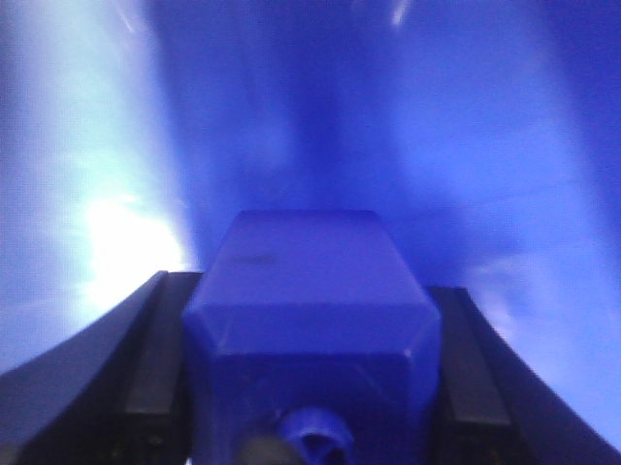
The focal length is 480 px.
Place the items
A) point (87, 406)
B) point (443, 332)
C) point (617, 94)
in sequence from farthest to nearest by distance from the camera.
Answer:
point (617, 94) → point (443, 332) → point (87, 406)

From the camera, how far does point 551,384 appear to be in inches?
7.68

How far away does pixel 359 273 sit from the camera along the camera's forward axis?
0.088m

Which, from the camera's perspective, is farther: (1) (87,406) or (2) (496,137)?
(2) (496,137)

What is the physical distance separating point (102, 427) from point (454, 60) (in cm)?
21.7

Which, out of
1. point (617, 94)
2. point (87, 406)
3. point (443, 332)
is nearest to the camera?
point (87, 406)

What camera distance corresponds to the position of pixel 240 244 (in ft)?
0.329

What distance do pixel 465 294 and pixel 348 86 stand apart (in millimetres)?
145

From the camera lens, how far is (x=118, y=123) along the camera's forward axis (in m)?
0.213

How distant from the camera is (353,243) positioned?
102 millimetres

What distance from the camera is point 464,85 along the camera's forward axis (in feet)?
0.751

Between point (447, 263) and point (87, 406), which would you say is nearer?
point (87, 406)

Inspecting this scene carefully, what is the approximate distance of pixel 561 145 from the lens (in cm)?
22.5

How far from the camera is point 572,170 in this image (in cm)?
22.4

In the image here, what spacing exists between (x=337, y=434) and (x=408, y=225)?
15.5 centimetres

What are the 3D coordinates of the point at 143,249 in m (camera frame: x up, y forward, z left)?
(-0.016, 0.209, 0.067)

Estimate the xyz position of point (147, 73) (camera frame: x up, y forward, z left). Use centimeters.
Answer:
(6.3, 21.7, 6.8)

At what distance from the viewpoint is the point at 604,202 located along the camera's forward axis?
219 millimetres

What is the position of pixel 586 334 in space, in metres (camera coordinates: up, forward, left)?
(-0.054, 0.214, -0.128)

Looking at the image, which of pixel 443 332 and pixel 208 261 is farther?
pixel 208 261

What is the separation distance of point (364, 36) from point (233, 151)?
0.275 feet

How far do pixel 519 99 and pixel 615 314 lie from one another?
10.7 centimetres

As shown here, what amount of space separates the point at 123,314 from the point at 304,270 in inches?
1.39
